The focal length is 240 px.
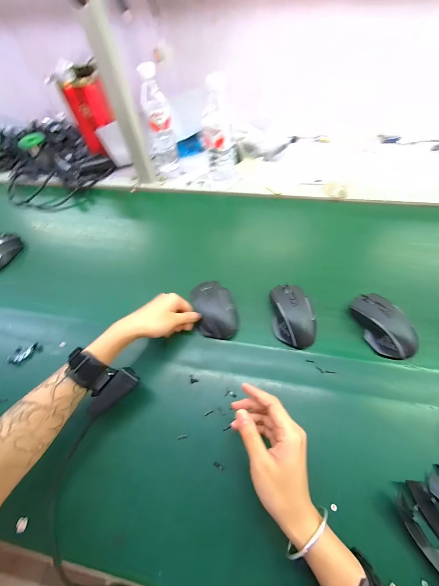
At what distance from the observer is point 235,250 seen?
913 mm

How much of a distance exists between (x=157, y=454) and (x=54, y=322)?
0.354 metres

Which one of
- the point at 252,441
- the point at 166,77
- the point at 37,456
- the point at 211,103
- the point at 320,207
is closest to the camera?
the point at 252,441

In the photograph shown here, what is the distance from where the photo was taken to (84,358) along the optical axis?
31.2 cm

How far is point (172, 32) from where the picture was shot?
59.4 cm

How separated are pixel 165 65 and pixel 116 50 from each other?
0.233 m

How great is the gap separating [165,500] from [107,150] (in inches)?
30.44

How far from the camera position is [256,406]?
0.297m

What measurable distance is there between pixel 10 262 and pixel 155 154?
0.450m

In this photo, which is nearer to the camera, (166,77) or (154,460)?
(154,460)

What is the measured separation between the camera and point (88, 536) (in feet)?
0.948

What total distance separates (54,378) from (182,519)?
0.769 feet

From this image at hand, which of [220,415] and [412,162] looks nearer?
[220,415]

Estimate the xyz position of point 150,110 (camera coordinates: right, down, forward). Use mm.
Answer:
(-168, -440, 589)

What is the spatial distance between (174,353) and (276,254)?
2.060 feet

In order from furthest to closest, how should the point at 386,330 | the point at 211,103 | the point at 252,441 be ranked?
the point at 211,103
the point at 386,330
the point at 252,441

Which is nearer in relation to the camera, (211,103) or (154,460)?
(154,460)

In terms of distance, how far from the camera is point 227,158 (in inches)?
22.77

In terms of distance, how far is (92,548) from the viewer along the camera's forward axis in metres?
0.285

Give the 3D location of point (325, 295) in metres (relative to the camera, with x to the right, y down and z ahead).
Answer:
(0.370, 0.009, 0.852)

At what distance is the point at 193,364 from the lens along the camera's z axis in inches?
15.76

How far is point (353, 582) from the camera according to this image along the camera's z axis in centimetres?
22.4

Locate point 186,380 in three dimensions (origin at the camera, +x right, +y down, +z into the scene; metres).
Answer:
(-0.053, 0.138, 0.385)
